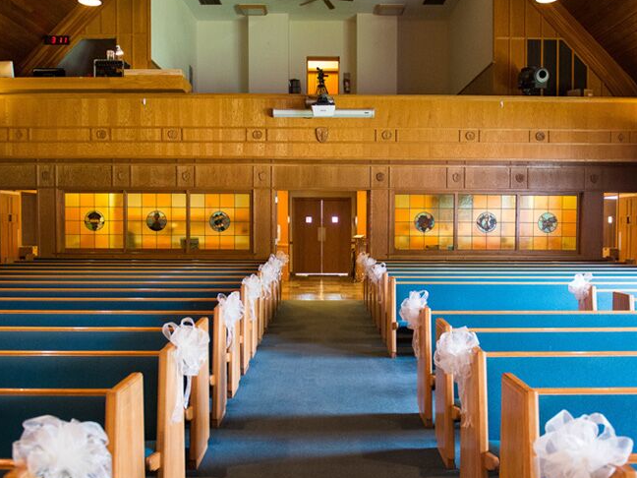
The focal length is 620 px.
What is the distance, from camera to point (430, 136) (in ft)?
32.0

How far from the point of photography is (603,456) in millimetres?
1445

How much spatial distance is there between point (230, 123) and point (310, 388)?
19.8 feet

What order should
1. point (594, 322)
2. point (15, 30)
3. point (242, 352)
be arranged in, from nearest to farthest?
point (594, 322)
point (242, 352)
point (15, 30)

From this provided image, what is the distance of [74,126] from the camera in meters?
9.76

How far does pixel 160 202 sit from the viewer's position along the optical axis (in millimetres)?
10682

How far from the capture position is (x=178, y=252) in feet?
34.8

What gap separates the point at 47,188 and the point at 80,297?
20.3 feet

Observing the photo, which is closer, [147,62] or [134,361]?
[134,361]

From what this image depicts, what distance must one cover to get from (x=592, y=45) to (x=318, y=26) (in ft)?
18.8

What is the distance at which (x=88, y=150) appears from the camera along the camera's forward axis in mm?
9780

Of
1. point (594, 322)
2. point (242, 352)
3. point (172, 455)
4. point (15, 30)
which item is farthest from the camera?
point (15, 30)

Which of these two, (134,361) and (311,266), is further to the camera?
(311,266)

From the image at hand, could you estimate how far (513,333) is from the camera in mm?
3325

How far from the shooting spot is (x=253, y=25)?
13.2 meters

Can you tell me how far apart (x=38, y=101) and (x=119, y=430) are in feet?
29.4

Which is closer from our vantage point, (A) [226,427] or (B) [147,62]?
(A) [226,427]

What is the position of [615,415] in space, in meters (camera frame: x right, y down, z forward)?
(1.09, 0.65, 2.24)

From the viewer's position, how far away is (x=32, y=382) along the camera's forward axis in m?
2.70

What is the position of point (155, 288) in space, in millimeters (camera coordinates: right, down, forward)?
(-1448, 443, 5537)

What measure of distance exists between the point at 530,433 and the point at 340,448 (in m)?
1.75

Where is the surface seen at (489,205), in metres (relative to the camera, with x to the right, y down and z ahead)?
(2.95, -0.59, 10.69)

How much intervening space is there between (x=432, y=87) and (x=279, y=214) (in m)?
4.48
